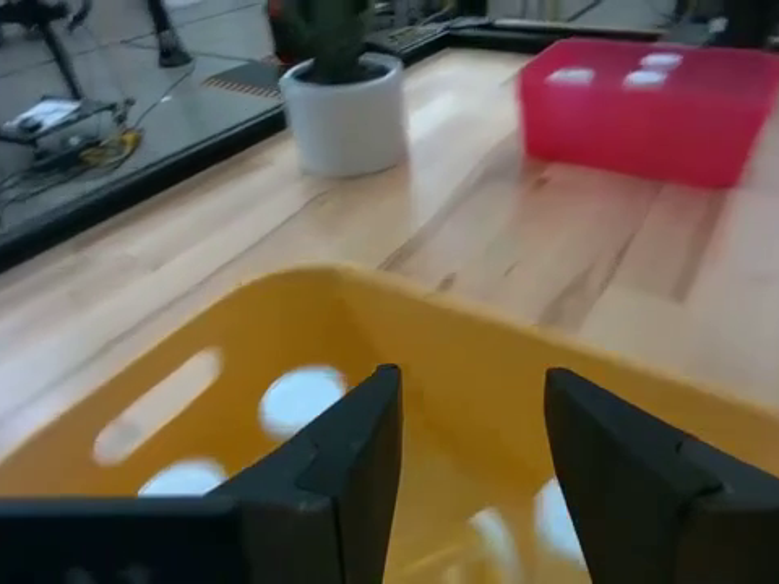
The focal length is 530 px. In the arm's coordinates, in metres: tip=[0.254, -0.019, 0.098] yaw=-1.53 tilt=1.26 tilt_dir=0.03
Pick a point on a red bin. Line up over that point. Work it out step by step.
Red bin: at (654, 107)
Where the gripper would land: below the picture
Gap right in the picture: about 0.149 m
Gap up in the picture: about 0.296 m
Picture right, in the arm's axes = (cos(yaw), sin(yaw)) = (cos(-1.53), sin(-1.53)) = (0.041, -0.999)
Picture up, in the arm's axes = (-sin(yaw), cos(yaw)) = (0.999, 0.041)
Move = gap right * picture right + gap up * picture up = 0.149 * (0.041, -0.999) + 0.296 * (0.999, 0.041) = (0.302, -0.137) m
Goal = tip + move = (0.254, -0.019) + (0.302, -0.137) = (0.556, -0.156) m
Length of the move = sqrt(0.302^2 + (-0.137)^2) = 0.332 m
Already lined up (within 0.02 m)? 0.332 >= 0.02, so no
